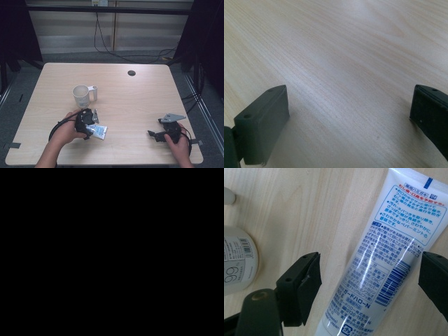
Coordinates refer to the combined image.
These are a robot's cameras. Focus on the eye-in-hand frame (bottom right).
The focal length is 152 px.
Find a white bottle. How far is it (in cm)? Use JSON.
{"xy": [227, 262], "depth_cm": 12.3}
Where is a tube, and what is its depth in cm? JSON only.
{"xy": [385, 259], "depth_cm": 10.1}
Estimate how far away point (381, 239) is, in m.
0.103
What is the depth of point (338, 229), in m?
0.139
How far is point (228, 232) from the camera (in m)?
0.133
